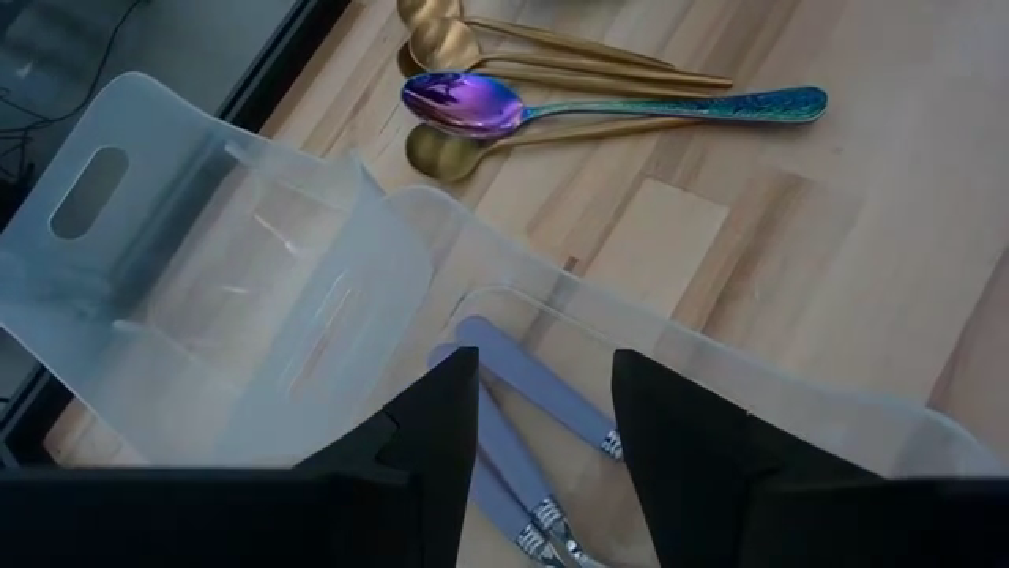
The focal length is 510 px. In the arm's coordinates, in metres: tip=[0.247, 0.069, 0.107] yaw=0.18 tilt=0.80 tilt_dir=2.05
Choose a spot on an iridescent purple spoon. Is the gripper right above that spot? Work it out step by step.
Iridescent purple spoon: at (464, 103)
Where the gripper would land: (616, 441)
Gap right in the picture ~ -0.062 m
Gap up in the picture ~ 0.169 m
Picture right, in the arm's axes = (cos(yaw), sin(yaw)) = (cos(0.18), sin(0.18)) = (0.984, 0.179)
Picture up, in the arm's axes = (-sin(yaw), cos(yaw)) = (-0.179, 0.984)
Move = gap right * picture right + gap up * picture up = -0.062 * (0.984, 0.179) + 0.169 * (-0.179, 0.984) = (-0.091, 0.155) m
New position = tip + move = (0.247, 0.069) + (-0.091, 0.155) = (0.156, 0.224) m
Length of the move = sqrt((-0.091)**2 + 0.155**2) = 0.180 m
Lined up (within 0.02 m)? 0.180 >= 0.02, so no
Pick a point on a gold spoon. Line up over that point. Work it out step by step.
Gold spoon: at (443, 40)
Where the gripper would land: (616, 441)
Gap right in the picture ~ -0.076 m
Gap up in the picture ~ 0.220 m
Picture right, in the arm's axes = (cos(yaw), sin(yaw)) = (cos(0.18), sin(0.18)) = (0.984, 0.179)
Picture up, in the arm's axes = (-sin(yaw), cos(yaw)) = (-0.179, 0.984)
Move = gap right * picture right + gap up * picture up = -0.076 * (0.984, 0.179) + 0.220 * (-0.179, 0.984) = (-0.114, 0.203) m
New position = tip + move = (0.247, 0.069) + (-0.114, 0.203) = (0.133, 0.272) m
Length of the move = sqrt((-0.114)**2 + 0.203**2) = 0.233 m
Lined up already (within 0.02 m)? 0.233 >= 0.02, so no
